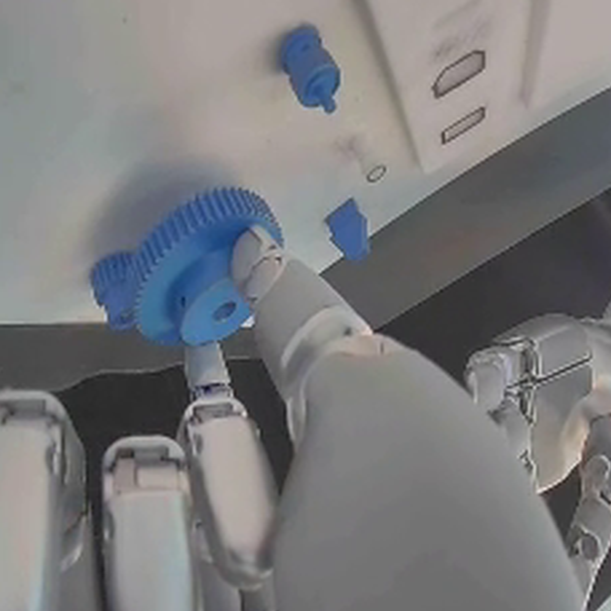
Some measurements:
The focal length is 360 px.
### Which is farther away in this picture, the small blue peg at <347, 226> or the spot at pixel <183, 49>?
The small blue peg at <347, 226> lies farther out.

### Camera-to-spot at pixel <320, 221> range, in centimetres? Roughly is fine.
Somewhere near 21 cm.

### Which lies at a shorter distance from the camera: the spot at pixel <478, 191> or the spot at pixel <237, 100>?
The spot at pixel <237, 100> sits closer.

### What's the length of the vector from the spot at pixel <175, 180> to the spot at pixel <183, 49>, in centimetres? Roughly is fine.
Around 5 cm.

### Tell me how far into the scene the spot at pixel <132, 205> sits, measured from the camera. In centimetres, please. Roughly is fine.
It's about 12 cm away.

